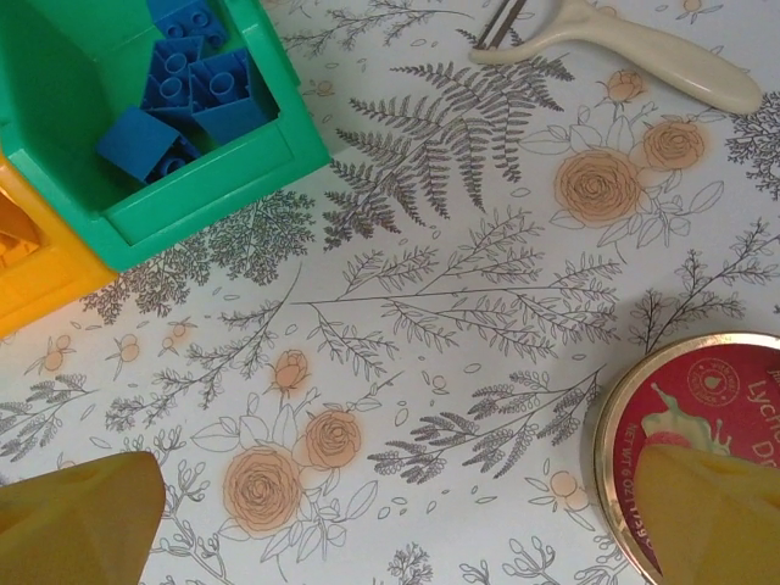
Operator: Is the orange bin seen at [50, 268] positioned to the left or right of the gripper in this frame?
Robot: Left.
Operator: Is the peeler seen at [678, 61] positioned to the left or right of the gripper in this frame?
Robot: Right.
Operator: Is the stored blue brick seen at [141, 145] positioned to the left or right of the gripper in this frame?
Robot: Left.
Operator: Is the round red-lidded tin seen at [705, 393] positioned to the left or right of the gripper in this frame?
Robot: Right.
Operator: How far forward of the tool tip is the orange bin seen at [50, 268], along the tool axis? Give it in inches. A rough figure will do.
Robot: About 6 in.
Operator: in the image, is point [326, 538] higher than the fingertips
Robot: No.
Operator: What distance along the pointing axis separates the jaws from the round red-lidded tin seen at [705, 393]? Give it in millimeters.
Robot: About 63 mm.
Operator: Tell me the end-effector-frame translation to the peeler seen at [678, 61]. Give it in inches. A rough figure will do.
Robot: Right: 5 in / up: 3 in / forward: 7 in.
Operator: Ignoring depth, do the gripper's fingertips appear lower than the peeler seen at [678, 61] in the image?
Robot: Yes.
